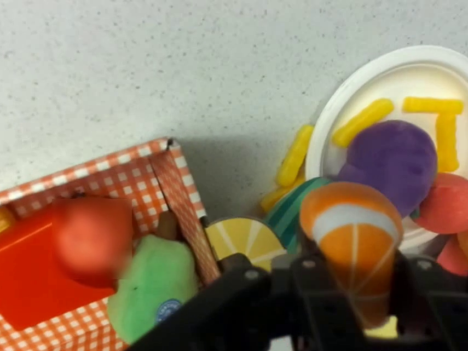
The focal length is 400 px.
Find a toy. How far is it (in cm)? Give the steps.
Location: (381, 107)
Edge pixels: (334, 143), (390, 100)
Size in the image = √((390 - 334)² + (143 - 100)²) = 71 px
Real size ≈ 5.6 cm
Distance from the camera = focal length · real size / size in the image = 400 · 5.6 / 71 = 31.5 cm
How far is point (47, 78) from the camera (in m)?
0.265
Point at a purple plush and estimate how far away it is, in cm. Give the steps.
Location: (391, 165)
Edge pixels: (353, 139), (432, 184)
Size in the image = √((432 - 353)² + (184 - 139)²) = 91 px
Real size ≈ 6.6 cm
Distance from the camera = focal length · real size / size in the image = 400 · 6.6 / 91 = 29.0 cm
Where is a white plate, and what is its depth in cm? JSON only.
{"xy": [425, 70], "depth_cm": 31.7}
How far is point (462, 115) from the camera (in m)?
0.344
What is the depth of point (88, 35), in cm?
26.1
